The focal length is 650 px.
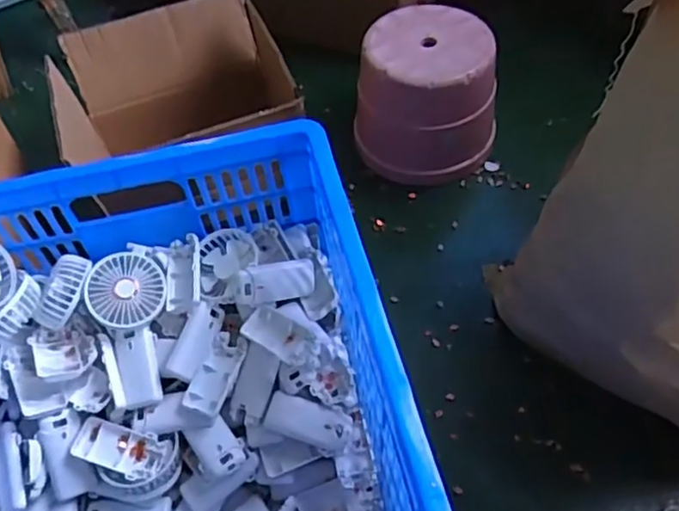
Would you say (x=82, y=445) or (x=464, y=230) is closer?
(x=82, y=445)

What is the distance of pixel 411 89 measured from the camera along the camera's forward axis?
0.963 meters

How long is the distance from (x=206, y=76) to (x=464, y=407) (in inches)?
27.29

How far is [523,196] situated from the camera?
3.494 feet

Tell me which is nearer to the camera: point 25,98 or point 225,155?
point 225,155

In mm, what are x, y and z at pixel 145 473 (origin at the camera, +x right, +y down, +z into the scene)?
(-205, 230, 687)

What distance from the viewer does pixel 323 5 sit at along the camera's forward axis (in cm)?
113.6

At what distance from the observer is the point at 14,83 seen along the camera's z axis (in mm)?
1277

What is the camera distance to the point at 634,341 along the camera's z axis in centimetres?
68.8

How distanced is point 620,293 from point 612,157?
0.143m

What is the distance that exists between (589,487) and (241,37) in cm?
85.5

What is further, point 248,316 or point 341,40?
point 341,40

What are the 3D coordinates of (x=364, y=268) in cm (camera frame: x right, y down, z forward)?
(2.3, 1.2, 58.1)

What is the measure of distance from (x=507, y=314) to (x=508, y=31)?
0.571 m

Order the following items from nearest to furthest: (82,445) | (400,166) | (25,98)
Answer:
(82,445)
(400,166)
(25,98)

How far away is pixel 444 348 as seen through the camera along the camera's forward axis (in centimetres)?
94.2

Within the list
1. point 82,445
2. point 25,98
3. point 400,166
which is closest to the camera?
point 82,445

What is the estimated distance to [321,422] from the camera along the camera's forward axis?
0.699 meters

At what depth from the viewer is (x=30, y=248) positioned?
0.731 m

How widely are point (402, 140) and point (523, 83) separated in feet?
1.053

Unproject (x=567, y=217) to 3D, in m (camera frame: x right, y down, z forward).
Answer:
(0.268, -0.045, 0.765)

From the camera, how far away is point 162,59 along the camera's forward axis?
1.078 meters

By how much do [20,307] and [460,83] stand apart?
26.02 inches
